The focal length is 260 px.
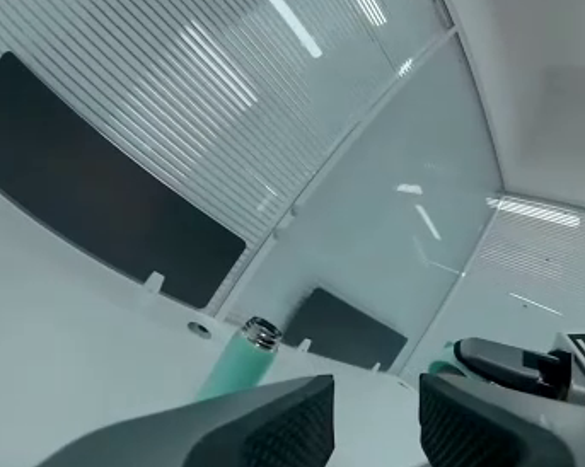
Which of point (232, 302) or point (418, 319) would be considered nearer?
point (232, 302)

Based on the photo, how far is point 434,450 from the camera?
67 mm

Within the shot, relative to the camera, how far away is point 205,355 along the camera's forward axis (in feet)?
1.884

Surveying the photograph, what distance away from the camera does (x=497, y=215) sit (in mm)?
1477

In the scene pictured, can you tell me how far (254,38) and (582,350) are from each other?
0.939 metres

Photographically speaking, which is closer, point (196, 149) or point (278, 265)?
point (196, 149)

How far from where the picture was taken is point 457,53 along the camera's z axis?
38.62 inches

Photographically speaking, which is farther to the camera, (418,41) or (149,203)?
(418,41)

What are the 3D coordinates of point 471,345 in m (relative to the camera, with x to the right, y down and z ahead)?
(0.152, 0.101, 0.176)

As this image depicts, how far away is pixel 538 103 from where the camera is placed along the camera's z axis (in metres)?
1.405

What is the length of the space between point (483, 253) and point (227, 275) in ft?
5.280

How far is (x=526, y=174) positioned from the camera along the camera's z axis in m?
1.393

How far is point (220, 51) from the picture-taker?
64.6 centimetres

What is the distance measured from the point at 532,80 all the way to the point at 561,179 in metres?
0.906

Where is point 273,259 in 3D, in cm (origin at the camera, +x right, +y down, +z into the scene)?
(-6.3, 8.6, 87.0)

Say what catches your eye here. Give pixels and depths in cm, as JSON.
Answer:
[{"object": "cup", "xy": [241, 351], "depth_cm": 31.7}]

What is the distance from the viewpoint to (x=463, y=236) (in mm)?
1377

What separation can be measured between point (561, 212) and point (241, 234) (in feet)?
6.381
